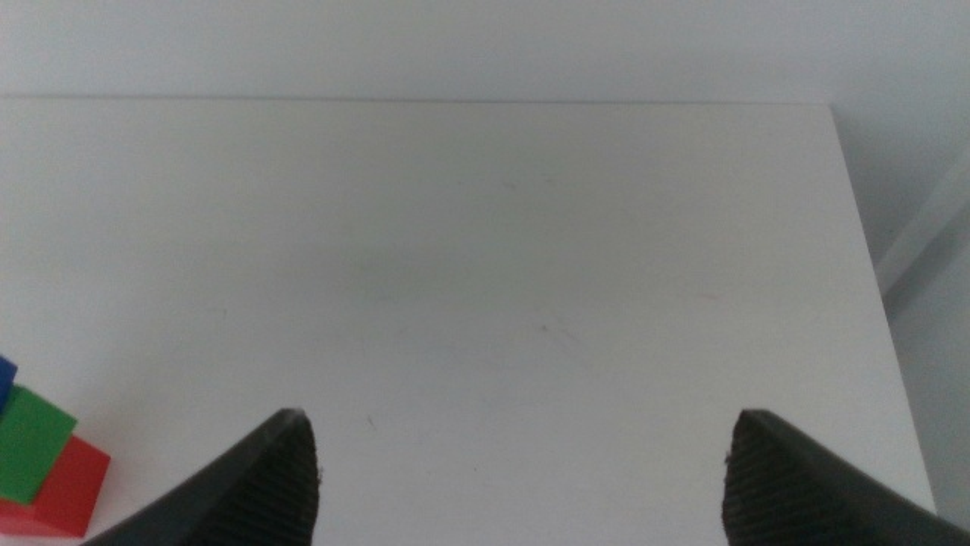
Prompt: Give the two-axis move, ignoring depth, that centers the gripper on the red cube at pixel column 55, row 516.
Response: left 0.242 m and down 0.183 m

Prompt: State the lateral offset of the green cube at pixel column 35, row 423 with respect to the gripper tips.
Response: left 0.235 m

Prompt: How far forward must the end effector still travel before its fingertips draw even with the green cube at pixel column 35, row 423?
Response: 0.200 m

